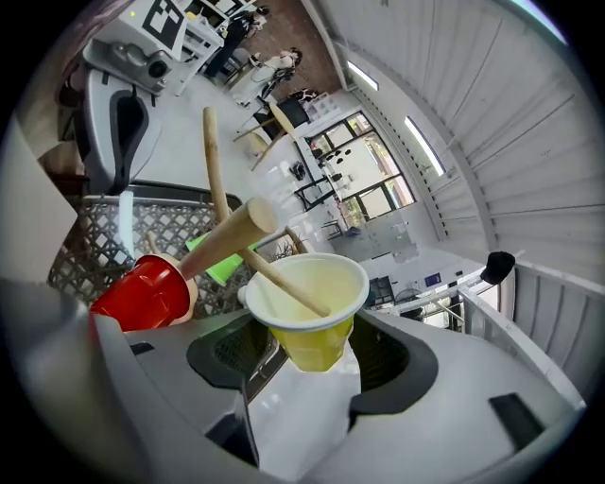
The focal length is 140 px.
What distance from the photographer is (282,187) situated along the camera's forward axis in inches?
103.20

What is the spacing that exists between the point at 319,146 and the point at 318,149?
4.61 inches

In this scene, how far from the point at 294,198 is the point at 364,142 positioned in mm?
3116

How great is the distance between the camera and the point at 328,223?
12.811ft

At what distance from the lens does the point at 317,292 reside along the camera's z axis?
0.321 feet

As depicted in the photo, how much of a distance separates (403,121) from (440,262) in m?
3.741

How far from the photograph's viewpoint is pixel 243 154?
1906mm

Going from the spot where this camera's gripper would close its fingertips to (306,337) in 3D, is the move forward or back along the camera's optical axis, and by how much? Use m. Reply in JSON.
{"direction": "back", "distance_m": 0.041}

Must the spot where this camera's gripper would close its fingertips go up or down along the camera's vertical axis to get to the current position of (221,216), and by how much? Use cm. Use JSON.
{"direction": "up", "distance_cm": 6.7}

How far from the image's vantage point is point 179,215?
0.990ft

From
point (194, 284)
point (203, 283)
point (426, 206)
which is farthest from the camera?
point (426, 206)

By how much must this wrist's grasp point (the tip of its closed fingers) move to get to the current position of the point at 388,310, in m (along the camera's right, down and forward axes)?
(0.469, 0.361, 0.632)

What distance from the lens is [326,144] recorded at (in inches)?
169.27

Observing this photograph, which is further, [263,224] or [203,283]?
[203,283]

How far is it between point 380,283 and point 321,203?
2.739m

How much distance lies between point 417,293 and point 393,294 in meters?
0.686

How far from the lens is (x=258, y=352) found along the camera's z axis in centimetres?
7.4

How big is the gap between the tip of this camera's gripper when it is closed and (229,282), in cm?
35.9

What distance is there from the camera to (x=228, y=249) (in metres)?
0.076

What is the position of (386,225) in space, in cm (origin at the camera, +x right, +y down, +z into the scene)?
(187.0, -37.7, 326.6)

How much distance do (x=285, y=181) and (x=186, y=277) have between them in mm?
3050

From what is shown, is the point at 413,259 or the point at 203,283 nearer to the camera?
the point at 203,283

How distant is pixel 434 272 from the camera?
3.085 m

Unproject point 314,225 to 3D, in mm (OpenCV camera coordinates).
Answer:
(103, -357, 3299)

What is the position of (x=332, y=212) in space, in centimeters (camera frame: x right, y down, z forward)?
(64.3, -82.2, 403.9)

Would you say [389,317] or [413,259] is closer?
[389,317]

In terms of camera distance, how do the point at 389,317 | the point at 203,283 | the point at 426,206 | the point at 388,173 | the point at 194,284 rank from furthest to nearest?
the point at 388,173 > the point at 426,206 > the point at 203,283 > the point at 194,284 > the point at 389,317
